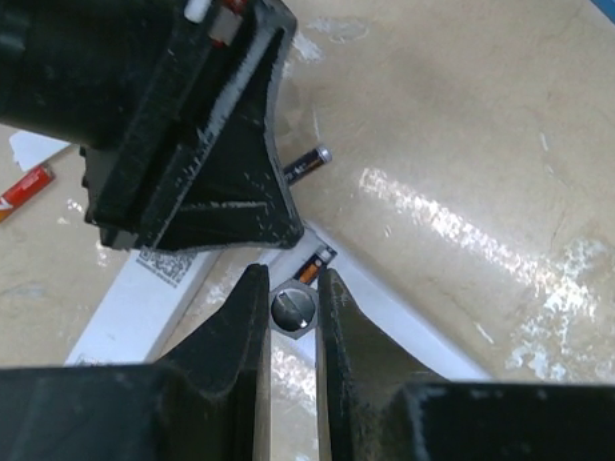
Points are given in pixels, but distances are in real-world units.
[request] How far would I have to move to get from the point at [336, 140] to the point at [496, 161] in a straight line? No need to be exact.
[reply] About 8 centimeters, straight-line.
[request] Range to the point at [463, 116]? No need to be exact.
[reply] Around 26 centimeters.
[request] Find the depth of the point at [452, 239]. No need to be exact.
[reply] Estimated at 26 centimeters.
